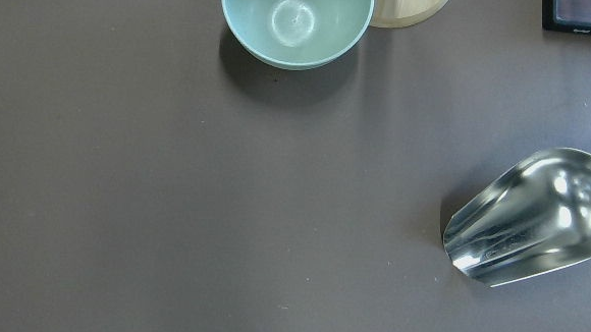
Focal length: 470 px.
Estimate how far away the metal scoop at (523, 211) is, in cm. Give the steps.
Real size: about 9.2 cm
Edges: (511, 169), (541, 273)
Apparent size = sqrt((541 - 511)^2 + (273 - 169)^2) = 108 px
Distance from the camera = focal length * real size / apparent size = 470 * 9.2 / 108 = 40.0 cm
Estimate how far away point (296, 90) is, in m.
0.458
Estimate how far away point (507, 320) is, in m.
0.421
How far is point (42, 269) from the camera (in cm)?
42.2
